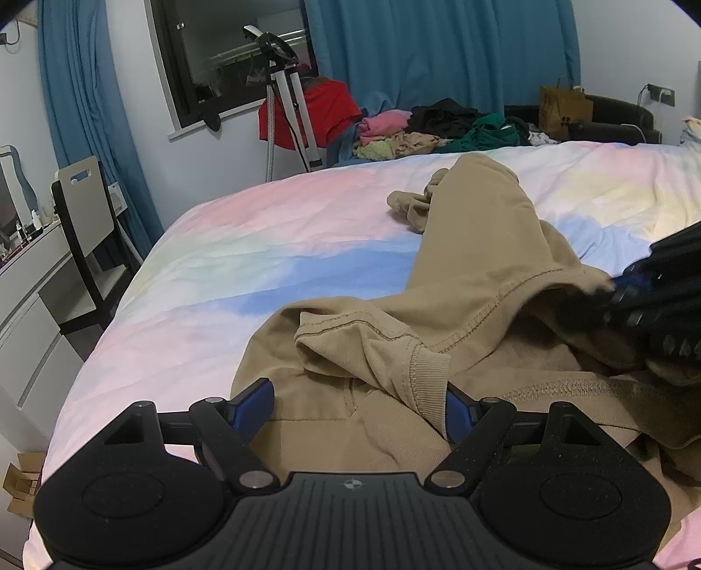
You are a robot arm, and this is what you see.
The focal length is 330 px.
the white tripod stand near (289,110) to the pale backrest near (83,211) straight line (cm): 85.2
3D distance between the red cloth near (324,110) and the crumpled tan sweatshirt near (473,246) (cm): 113.4
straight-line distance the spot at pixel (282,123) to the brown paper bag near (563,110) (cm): 134.2
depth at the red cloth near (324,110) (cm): 110.4
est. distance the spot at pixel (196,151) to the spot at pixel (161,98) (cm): 38.4
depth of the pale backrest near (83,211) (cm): 86.9
